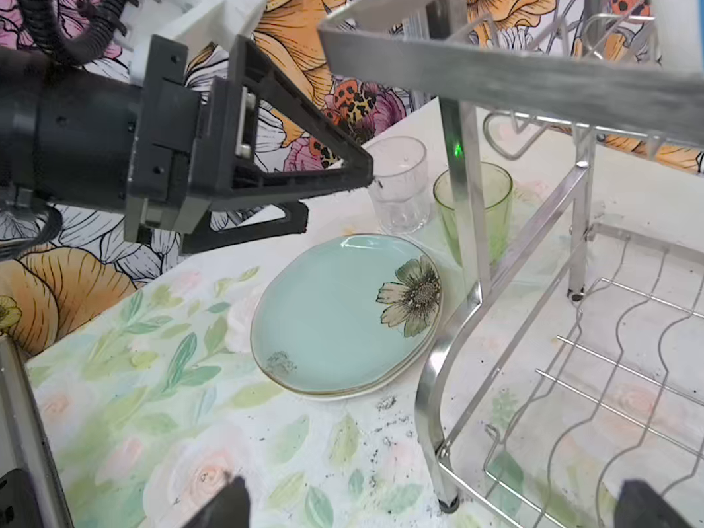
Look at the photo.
From where the picture was taken, the spot at <414, 43> is about 10.2 cm away.
The spot at <402, 226> lies at a distance from the spot at <119, 23> of about 38.1 cm.
In this photo, of the spot at <340, 183> and the spot at <385, 299>, the more distant one is the spot at <385, 299>.
When the spot at <160, 461> and the spot at <119, 23> are compared by camera distance, the farther is the spot at <160, 461>.
Going straight from the spot at <414, 43> to the spot at <340, 183> covers 11.6 cm.
The estimated depth of the spot at <674, 299> from the camera is 39.0 cm.
